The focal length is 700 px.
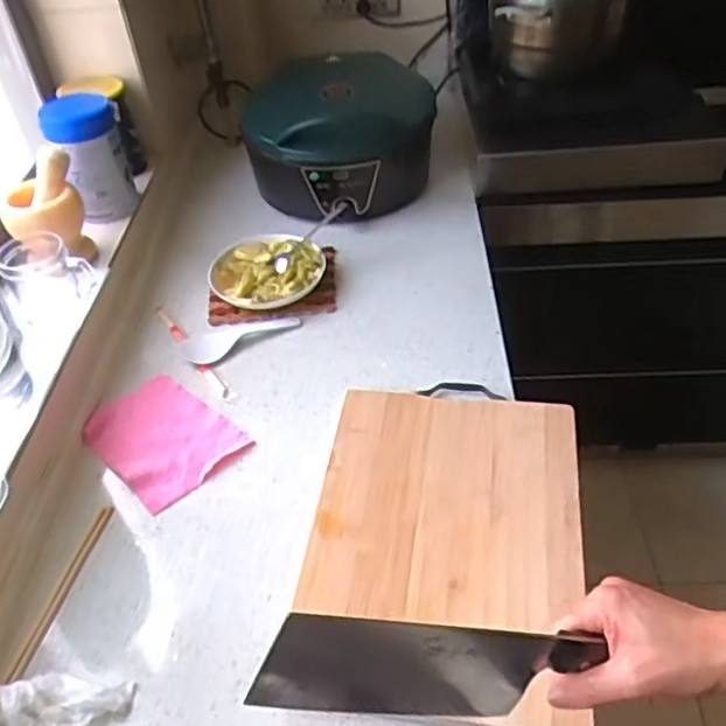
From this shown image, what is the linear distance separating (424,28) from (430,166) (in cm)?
53.4

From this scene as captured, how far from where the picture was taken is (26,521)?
29.12 inches

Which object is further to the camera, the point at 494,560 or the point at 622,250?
the point at 622,250

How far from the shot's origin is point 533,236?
1.307 m

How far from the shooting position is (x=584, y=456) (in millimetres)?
1747

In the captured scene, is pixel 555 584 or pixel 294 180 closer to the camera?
pixel 555 584

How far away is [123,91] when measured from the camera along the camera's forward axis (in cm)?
107.5

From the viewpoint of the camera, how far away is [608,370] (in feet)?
5.113

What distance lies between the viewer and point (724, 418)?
1.680 metres

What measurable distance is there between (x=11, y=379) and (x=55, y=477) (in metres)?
0.119

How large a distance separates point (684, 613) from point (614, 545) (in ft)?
4.722

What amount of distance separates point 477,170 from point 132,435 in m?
0.737

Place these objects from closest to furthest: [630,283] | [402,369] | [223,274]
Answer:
[402,369]
[223,274]
[630,283]

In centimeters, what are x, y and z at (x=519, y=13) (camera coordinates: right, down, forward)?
(25.2, -56.1, 112.1)

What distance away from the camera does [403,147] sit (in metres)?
1.119

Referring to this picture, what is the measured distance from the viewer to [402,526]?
2.396 feet

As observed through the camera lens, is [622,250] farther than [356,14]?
No

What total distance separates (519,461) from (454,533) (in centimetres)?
12.3

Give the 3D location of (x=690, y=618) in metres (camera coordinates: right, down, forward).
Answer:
(0.199, 0.155, 0.424)

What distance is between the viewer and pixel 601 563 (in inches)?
69.00

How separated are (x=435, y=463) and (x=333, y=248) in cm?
46.2

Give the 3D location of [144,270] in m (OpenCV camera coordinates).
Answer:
(-0.332, -0.141, 1.061)

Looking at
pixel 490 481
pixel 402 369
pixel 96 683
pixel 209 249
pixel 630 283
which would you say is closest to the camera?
pixel 96 683
